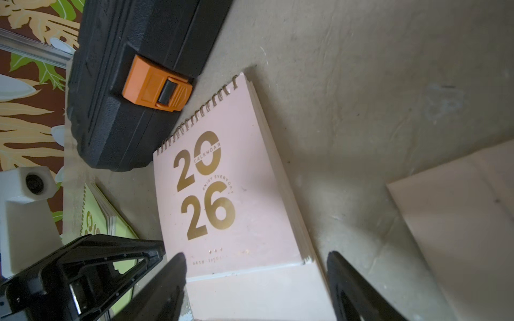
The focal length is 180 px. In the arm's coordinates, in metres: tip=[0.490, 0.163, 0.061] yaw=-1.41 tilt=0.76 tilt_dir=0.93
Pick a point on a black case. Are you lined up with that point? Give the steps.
Black case: at (133, 83)
Where the gripper would land if lowered vertically: (280, 244)
Gap right in the picture: about -0.119 m
Gap up in the picture: about 0.115 m
Picture right, in the arm's axes = (cos(yaw), sin(yaw)) = (cos(-1.41), sin(-1.41)) = (0.160, -0.987)
Picture up, in the arm's axes = (-sin(yaw), cos(yaw)) = (0.987, 0.160)
Move = gap right * picture right + gap up * picture up = -0.119 * (0.160, -0.987) + 0.115 * (0.987, 0.160) = (0.094, 0.136) m
Goal = tip + move = (0.490, 0.163) + (0.094, 0.136) = (0.584, 0.299) m
Distance to move = sqrt(0.094^2 + 0.136^2) = 0.165 m
Lined up (within 0.02 m)? 0.165 >= 0.02, so no
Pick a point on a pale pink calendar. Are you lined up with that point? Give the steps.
Pale pink calendar: at (227, 194)
Where the gripper would land if lowered vertically: (280, 244)
Gap right in the picture: about -0.046 m
Gap up in the picture: about 0.027 m
Picture right, in the arm's axes = (cos(yaw), sin(yaw)) = (cos(-1.41), sin(-1.41)) = (0.160, -0.987)
Picture up, in the arm's axes = (-sin(yaw), cos(yaw)) = (0.987, 0.160)
Move = gap right * picture right + gap up * picture up = -0.046 * (0.160, -0.987) + 0.027 * (0.987, 0.160) = (0.019, 0.050) m
Goal = tip + move = (0.490, 0.163) + (0.019, 0.050) = (0.509, 0.213) m
Distance to move = sqrt(0.019^2 + 0.050^2) = 0.053 m
Lined up (within 0.02 m)? 0.053 >= 0.02, so no
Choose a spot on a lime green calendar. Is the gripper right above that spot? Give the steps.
Lime green calendar: at (116, 222)
Where the gripper would land if lowered vertically: (280, 244)
Gap right in the picture: about -0.294 m
Gap up in the picture: about -0.033 m, ignoring height (the point only appears above the landing spot because of the viewpoint)
Picture right, in the arm's axes = (cos(yaw), sin(yaw)) = (cos(-1.41), sin(-1.41)) = (0.160, -0.987)
Picture up, in the arm's axes = (-sin(yaw), cos(yaw)) = (0.987, 0.160)
Move = gap right * picture right + gap up * picture up = -0.294 * (0.160, -0.987) + (-0.033) * (0.987, 0.160) = (-0.080, 0.285) m
Goal = tip + move = (0.490, 0.163) + (-0.080, 0.285) = (0.410, 0.448) m
Distance to move = sqrt((-0.080)^2 + 0.285^2) = 0.296 m
Lined up (within 0.02 m)? 0.296 >= 0.02, so no
